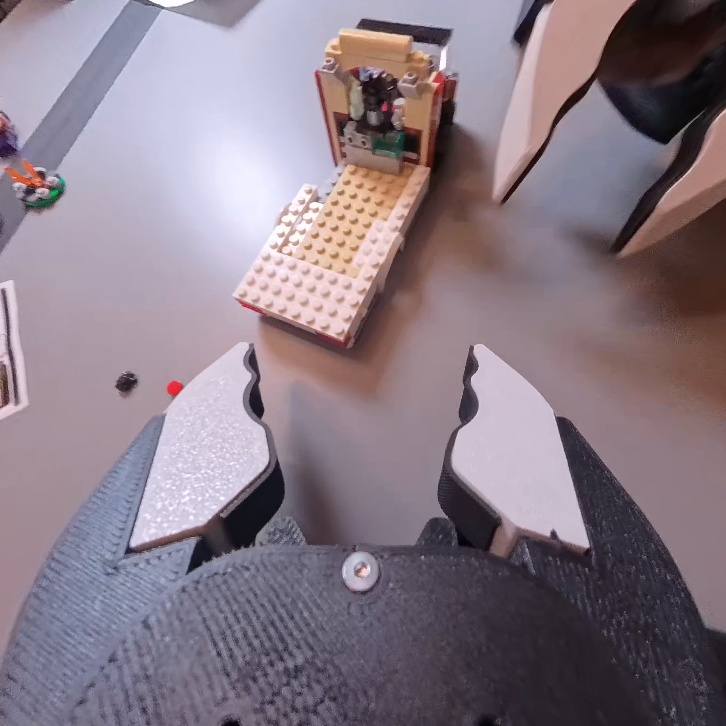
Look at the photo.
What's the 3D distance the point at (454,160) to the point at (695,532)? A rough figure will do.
Straight line: 23 cm.
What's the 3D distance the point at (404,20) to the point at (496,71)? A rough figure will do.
Straight line: 10 cm.
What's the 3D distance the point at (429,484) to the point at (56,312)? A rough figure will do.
Straight line: 25 cm.
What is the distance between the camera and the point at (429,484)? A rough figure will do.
Its depth is about 14 cm.
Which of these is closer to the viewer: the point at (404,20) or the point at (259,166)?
The point at (259,166), by the look of it.
